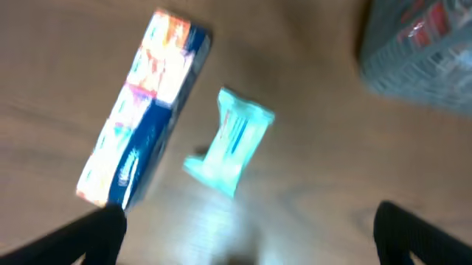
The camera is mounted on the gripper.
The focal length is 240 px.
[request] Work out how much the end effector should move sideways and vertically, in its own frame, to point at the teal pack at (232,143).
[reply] It's 0.2 inches left and 3.4 inches down in the gripper's frame.
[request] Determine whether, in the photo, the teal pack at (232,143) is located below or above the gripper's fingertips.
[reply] The teal pack at (232,143) appears above the gripper's fingertips in the photo.
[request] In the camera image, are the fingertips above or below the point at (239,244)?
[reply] In the camera image, the fingertips are above the point at (239,244).
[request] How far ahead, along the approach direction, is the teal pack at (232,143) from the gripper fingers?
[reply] Estimated 8.6 inches.
